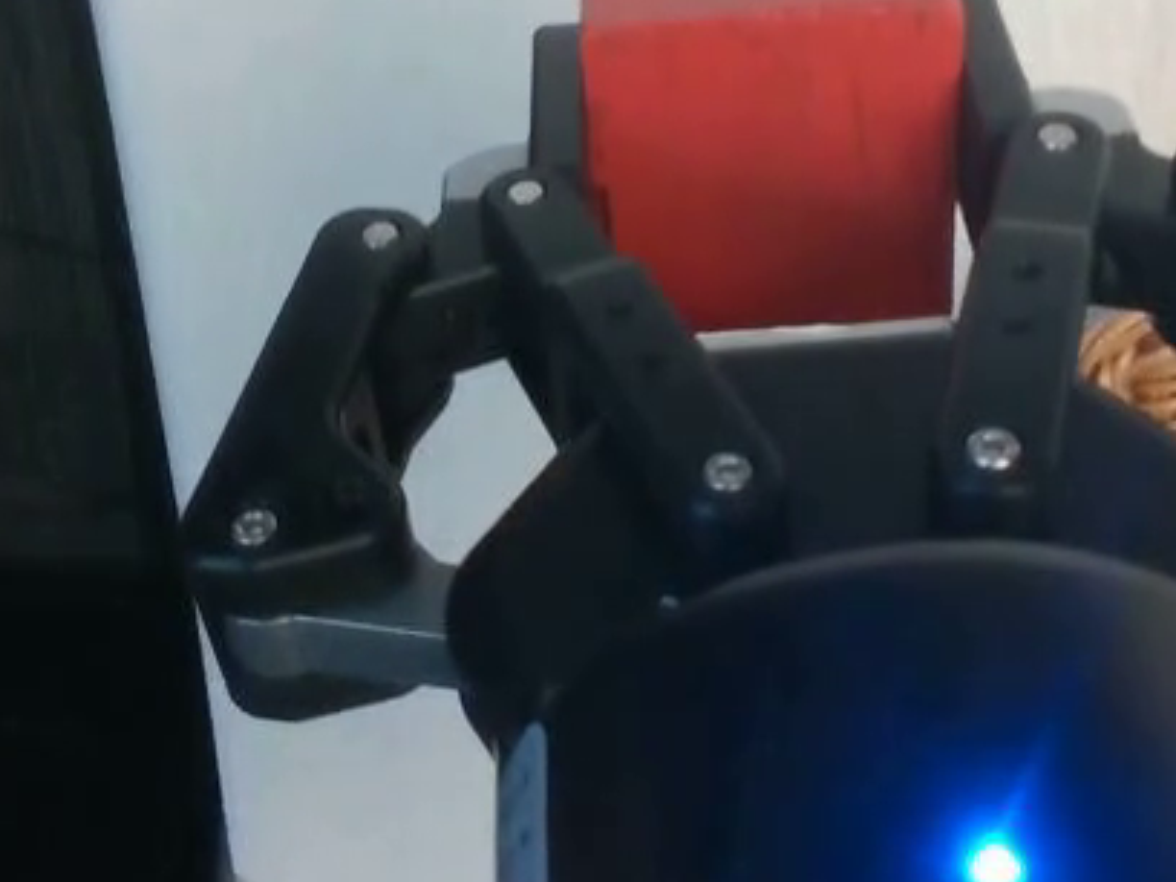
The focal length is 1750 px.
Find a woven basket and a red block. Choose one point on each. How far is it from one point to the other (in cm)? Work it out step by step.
Woven basket: at (1128, 355), depth ≈ 38.7 cm
Red block: at (771, 36), depth ≈ 19.2 cm
Gap across the image ≈ 11.6 cm
Depth gap = 38.7 − 19.2 = 19.5 cm
Total distance = √(gap across the image² + depth gap²) = √(11.6² + 19.5²) = 22.7 cm
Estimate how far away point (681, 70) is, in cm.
19.5
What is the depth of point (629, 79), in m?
0.196
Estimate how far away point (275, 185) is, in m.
0.480
